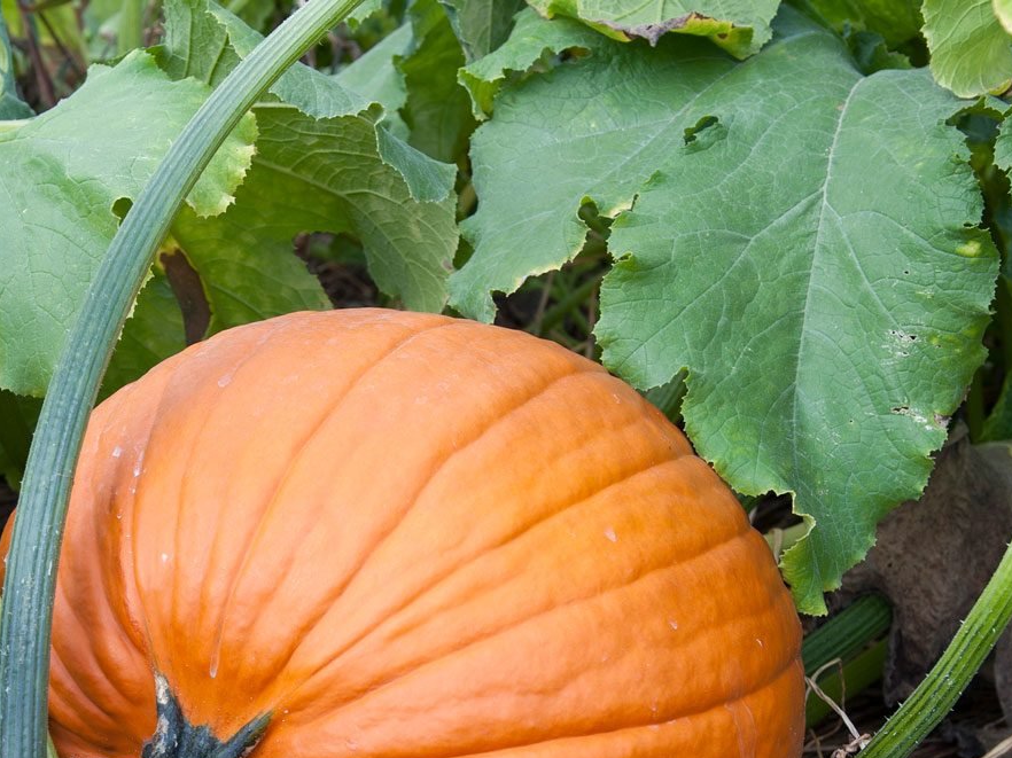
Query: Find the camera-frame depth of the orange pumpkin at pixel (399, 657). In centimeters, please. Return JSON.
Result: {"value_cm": 96.9}
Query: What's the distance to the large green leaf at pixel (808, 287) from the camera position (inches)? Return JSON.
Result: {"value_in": 42.2}
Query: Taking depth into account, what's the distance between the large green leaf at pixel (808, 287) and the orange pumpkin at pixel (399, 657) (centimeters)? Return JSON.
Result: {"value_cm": 25.5}
